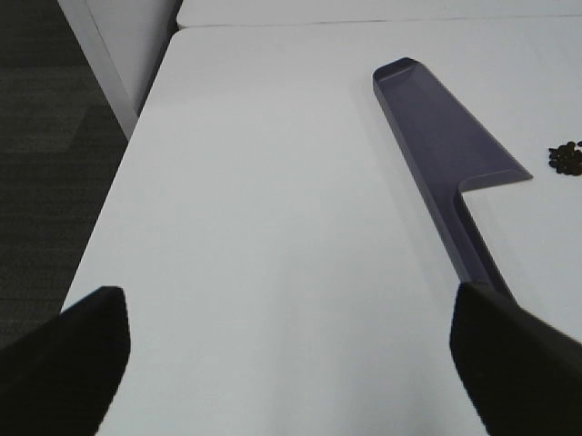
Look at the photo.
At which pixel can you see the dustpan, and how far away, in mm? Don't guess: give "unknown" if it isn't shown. 446,146, 478 mm
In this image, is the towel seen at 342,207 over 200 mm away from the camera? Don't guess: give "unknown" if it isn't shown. unknown
